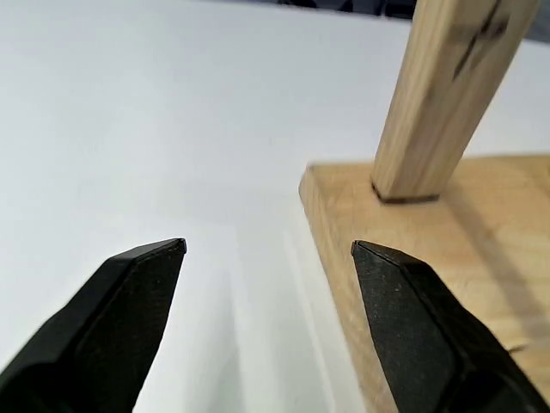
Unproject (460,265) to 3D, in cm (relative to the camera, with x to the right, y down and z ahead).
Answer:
(8.9, 1.9, 12.6)

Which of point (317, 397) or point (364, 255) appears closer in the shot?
point (364, 255)

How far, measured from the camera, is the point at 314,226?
15.2 centimetres

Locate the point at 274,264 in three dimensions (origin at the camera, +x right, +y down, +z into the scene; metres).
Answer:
(0.000, 0.022, 0.143)

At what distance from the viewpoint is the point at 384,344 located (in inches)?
2.89

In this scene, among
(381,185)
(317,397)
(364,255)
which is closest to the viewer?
(364,255)

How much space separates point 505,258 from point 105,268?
0.173 m

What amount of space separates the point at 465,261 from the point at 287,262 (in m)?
0.088

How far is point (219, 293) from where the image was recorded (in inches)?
5.13

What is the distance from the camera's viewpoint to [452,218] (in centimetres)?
14.2

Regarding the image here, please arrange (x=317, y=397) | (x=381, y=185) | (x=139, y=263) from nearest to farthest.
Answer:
(x=139, y=263) → (x=317, y=397) → (x=381, y=185)

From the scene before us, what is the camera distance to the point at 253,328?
0.123m

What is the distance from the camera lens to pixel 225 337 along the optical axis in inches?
4.69

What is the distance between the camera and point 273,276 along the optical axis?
0.139m

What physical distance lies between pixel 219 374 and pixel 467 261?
12.7cm

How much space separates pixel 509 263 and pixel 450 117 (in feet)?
0.256

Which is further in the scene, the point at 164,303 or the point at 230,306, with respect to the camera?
the point at 230,306

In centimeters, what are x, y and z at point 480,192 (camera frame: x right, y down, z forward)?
(12.2, -1.9, 15.5)

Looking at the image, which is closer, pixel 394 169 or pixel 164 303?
pixel 164 303

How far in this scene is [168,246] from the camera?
8.5 cm

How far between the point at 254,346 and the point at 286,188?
100 millimetres

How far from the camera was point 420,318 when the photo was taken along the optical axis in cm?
6.1

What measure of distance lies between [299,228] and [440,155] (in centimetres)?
8.1
